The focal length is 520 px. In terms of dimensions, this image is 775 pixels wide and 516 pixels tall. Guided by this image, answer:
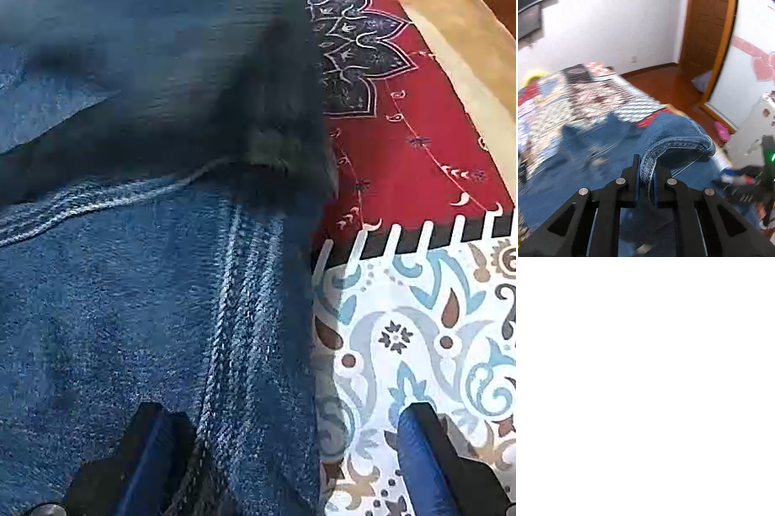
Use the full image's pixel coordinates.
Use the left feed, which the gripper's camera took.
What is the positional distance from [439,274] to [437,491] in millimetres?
69

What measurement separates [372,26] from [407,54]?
25mm

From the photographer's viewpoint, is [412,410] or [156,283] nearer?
[412,410]

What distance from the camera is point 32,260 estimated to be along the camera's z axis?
16.4 cm

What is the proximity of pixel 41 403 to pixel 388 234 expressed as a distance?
0.111 meters

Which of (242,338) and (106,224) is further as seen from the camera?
(106,224)

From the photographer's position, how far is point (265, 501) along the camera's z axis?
110mm

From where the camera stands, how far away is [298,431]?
119 mm

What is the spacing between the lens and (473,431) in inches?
4.45

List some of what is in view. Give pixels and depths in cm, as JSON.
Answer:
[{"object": "patterned bedspread", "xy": [466, 374], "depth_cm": 12.1}, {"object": "denim jacket", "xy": [61, 272], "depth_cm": 15.7}]

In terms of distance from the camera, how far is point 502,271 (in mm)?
135

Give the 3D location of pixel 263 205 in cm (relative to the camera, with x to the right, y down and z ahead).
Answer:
(0.1, -1.5, 14.4)

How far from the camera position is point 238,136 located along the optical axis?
0.145 meters

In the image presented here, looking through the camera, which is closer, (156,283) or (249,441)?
(249,441)

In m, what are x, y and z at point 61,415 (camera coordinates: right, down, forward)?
(-0.055, 0.043, 0.132)

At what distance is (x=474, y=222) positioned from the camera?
0.146 metres

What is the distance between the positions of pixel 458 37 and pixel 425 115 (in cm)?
6.4

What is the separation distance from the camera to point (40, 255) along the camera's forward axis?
163 mm
